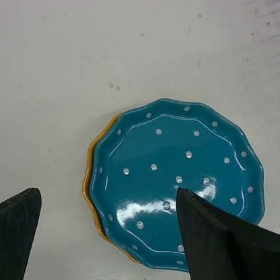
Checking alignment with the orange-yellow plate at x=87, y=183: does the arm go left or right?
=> Left.
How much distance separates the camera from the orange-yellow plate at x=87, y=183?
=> 0.290 m.
